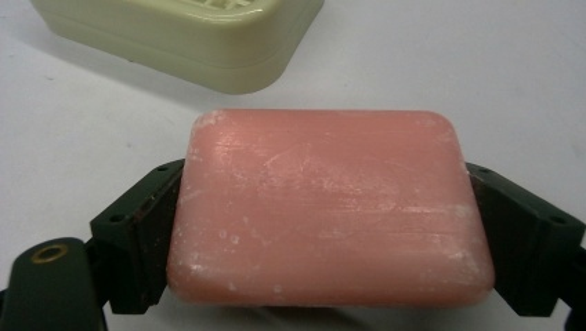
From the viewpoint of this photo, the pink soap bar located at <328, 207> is 65 mm away.
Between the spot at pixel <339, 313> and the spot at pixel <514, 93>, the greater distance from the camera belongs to the spot at pixel <514, 93>.
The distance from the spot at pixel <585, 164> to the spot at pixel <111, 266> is 154 mm.
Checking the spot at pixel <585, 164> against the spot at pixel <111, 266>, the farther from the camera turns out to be the spot at pixel <585, 164>.
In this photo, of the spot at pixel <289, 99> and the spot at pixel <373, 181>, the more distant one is the spot at pixel <289, 99>.
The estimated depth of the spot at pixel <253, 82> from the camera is 120 mm.
